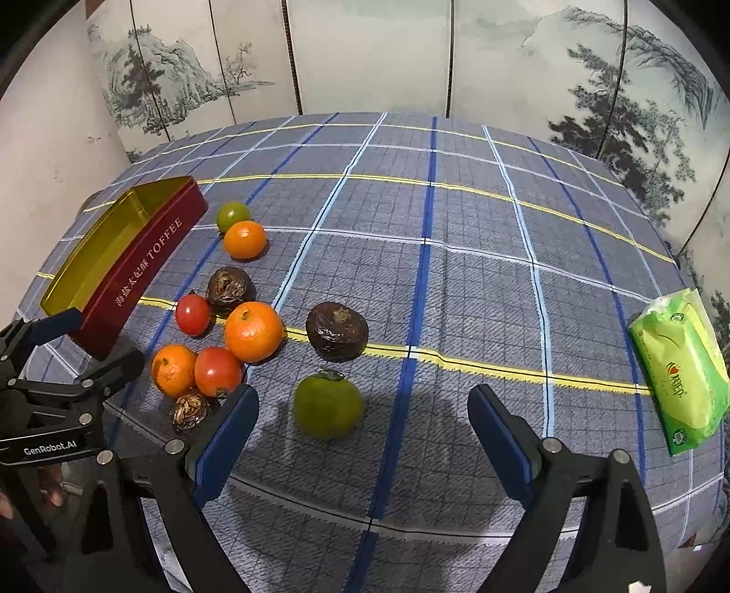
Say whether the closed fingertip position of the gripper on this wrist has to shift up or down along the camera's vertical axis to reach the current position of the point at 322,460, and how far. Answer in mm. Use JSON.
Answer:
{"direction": "down", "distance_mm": 50}

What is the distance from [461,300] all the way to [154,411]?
25.0 cm

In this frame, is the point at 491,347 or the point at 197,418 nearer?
the point at 197,418

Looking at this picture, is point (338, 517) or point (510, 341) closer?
point (338, 517)

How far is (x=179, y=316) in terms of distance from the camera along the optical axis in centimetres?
17.9

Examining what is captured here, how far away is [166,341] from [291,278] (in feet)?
0.406

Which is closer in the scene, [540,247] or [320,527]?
[320,527]

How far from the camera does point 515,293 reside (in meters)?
0.203

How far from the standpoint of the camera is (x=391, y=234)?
0.810ft

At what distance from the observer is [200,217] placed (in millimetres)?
292

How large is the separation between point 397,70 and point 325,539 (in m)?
0.982

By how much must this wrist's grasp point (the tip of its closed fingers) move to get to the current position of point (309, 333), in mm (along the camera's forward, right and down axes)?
(35, -33, -23)

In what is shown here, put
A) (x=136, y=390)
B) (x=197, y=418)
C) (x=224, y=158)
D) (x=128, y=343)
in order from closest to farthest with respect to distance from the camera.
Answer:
(x=197, y=418) < (x=136, y=390) < (x=128, y=343) < (x=224, y=158)

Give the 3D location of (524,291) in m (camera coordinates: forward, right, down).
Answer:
(0.203, 0.131, -0.015)

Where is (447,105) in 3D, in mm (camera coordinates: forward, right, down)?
(665, 259, -628)

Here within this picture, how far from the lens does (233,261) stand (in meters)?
0.241

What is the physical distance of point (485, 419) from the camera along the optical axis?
8.7 centimetres

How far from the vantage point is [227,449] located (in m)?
0.075

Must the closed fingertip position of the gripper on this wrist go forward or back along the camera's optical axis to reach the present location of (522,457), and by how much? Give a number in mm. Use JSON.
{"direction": "back", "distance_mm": 67}

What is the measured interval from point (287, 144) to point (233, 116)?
0.969 metres

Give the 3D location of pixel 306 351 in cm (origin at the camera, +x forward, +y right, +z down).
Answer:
(18.5, -3.8, 2.8)

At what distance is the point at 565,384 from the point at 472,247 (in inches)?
5.53

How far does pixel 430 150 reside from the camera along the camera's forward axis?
1.164ft

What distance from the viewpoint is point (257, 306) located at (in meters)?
0.173

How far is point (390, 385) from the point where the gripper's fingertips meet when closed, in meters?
0.043

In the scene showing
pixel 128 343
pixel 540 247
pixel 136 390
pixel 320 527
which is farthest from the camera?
pixel 540 247

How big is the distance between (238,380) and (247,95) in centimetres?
120.5
